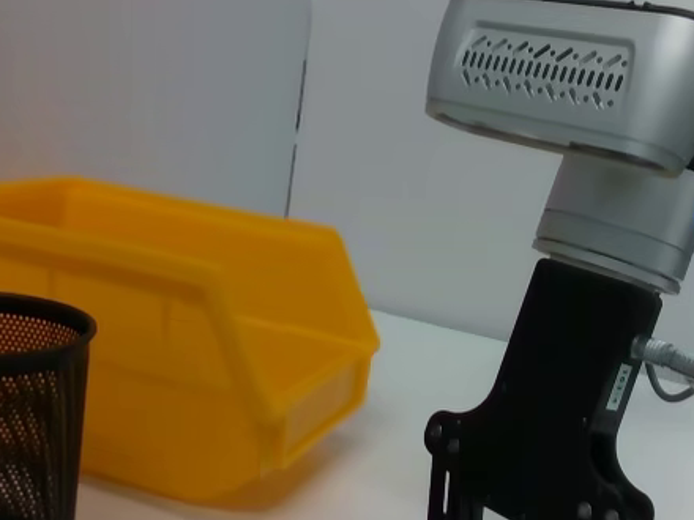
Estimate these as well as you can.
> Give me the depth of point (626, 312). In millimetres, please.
Seen from the camera, point (626, 312) lies at a depth of 319 millimeters.
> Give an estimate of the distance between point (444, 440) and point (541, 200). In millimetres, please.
distance from point (444, 440) to point (541, 200) is roughly 491 millimeters
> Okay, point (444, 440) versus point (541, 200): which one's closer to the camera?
Of point (444, 440) and point (541, 200), nearest the camera position is point (444, 440).
